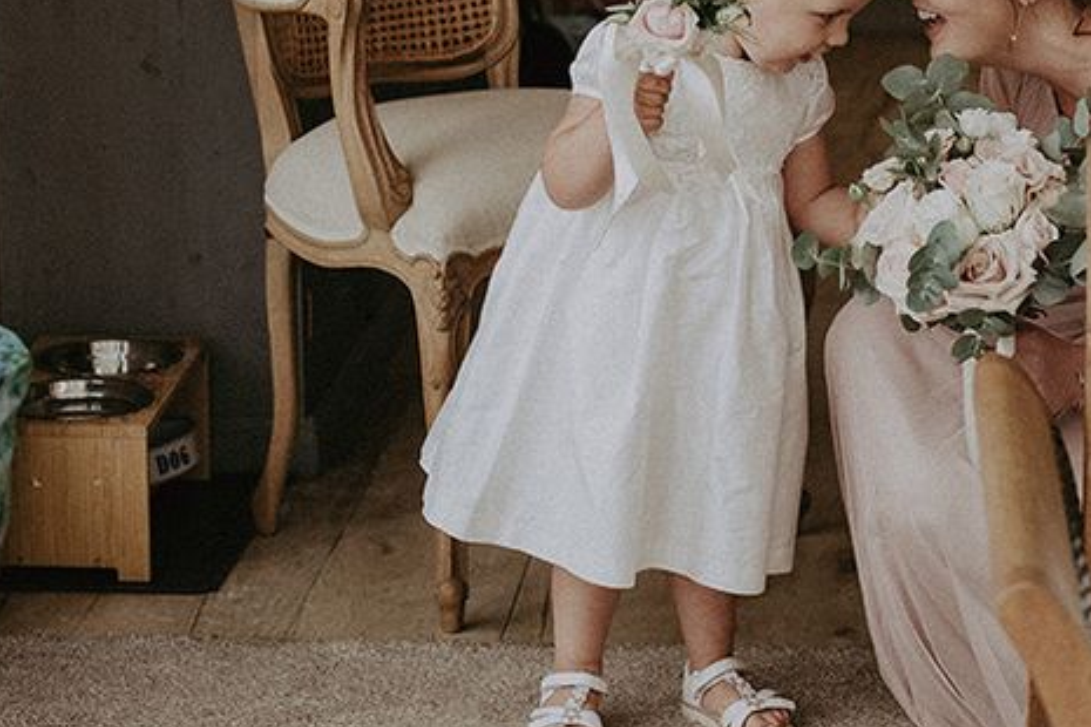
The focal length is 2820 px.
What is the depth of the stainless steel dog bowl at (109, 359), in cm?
376.4
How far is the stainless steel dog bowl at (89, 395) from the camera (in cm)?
357.8
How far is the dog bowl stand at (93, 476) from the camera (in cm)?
345.9
